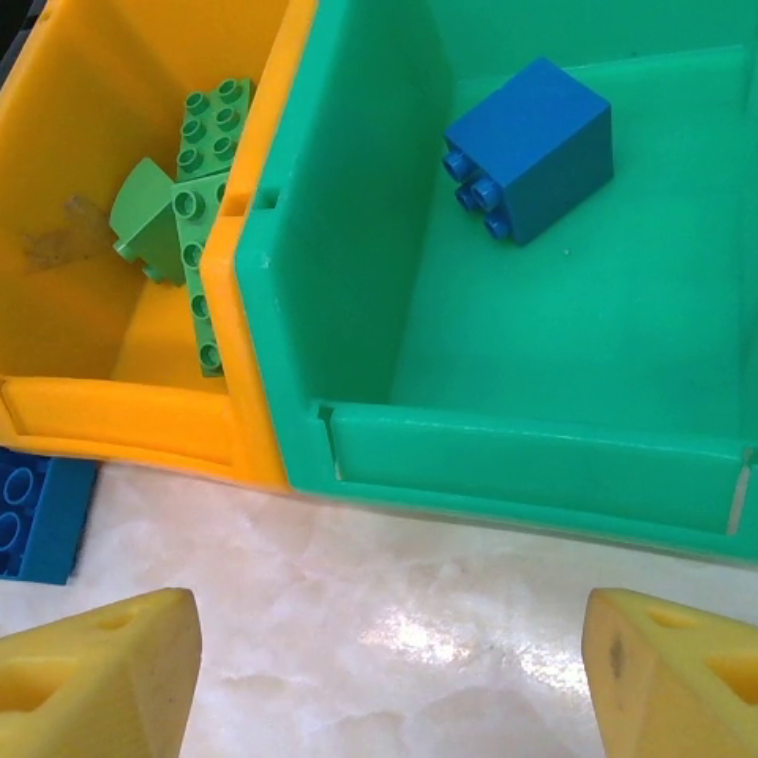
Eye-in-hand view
[request] What's the grasp width for the blue lego seen at (531, 150)? Answer in m. A rough figure will do.
[reply] From the image, the width of the blue lego seen at (531, 150) is estimated at 0.05 metres.
[request] dist the green container seen at (646, 375) to the orange-yellow container seen at (70, 351)? Answer in m. A rough figure will do.
[reply] The distance separating the green container seen at (646, 375) and the orange-yellow container seen at (70, 351) is roughly 0.20 metres.
[request] When you look at this photo, can you tell me which of the two, the green container seen at (646, 375) or the orange-yellow container seen at (70, 351), is positioned farther away from the camera that took it?
[reply] When the green container seen at (646, 375) and the orange-yellow container seen at (70, 351) are compared by camera distance, the farther is the orange-yellow container.
